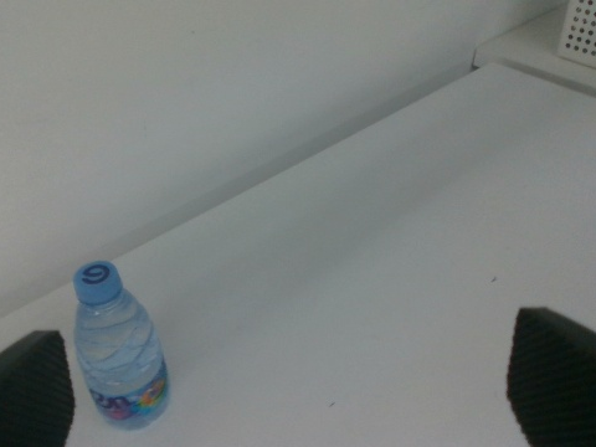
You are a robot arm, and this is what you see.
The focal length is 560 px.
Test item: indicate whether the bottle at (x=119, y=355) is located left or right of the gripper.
The bottle at (x=119, y=355) is positioned to the gripper's left.
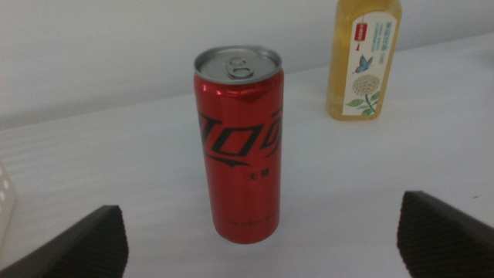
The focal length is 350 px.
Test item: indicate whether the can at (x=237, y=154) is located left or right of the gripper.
The can at (x=237, y=154) is positioned to the gripper's left.
